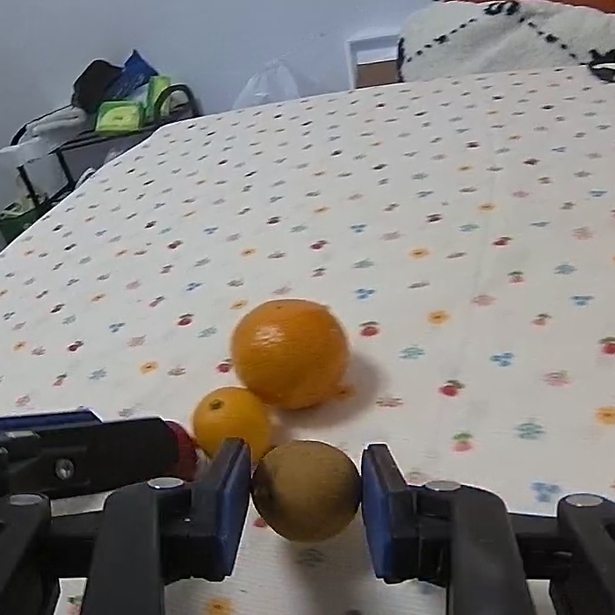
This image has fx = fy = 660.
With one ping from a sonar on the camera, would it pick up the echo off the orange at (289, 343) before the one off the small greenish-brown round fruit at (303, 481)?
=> no
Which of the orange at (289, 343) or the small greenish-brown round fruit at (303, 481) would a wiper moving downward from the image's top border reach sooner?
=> the orange
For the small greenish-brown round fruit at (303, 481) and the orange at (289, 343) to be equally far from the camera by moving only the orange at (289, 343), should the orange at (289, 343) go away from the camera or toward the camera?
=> toward the camera
